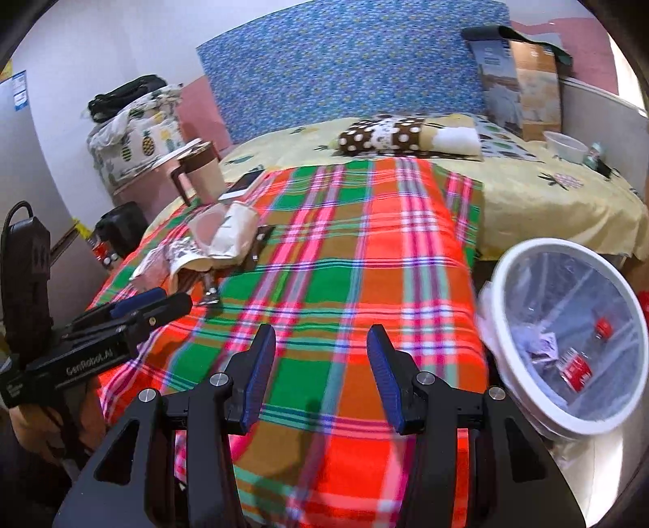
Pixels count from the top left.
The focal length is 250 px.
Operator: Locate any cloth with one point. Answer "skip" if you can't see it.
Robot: <365, 264>
